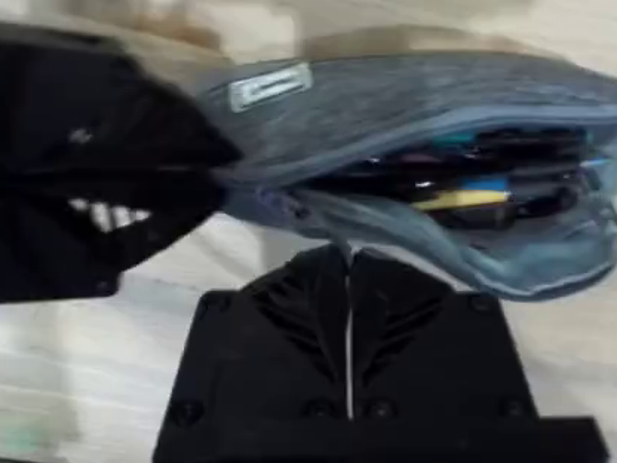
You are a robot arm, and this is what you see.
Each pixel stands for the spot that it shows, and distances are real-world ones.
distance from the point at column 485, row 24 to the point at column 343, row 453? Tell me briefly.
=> Just about 255 mm.
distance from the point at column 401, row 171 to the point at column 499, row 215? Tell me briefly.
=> Just about 66 mm.
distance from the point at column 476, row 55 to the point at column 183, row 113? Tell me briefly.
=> Just about 134 mm.
